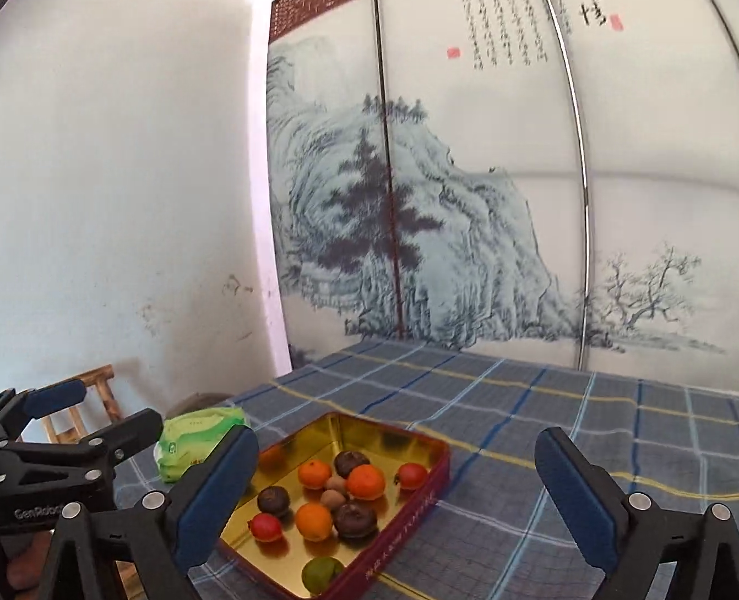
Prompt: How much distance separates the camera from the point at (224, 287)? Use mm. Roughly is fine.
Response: Roughly 1132 mm from the viewpoint.

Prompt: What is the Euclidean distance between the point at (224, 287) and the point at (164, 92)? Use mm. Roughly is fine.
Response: Close to 755 mm.

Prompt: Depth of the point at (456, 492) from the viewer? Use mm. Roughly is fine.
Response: It's about 318 mm away.

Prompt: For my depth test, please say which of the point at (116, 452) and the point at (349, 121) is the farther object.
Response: The point at (349, 121), it's more distant.

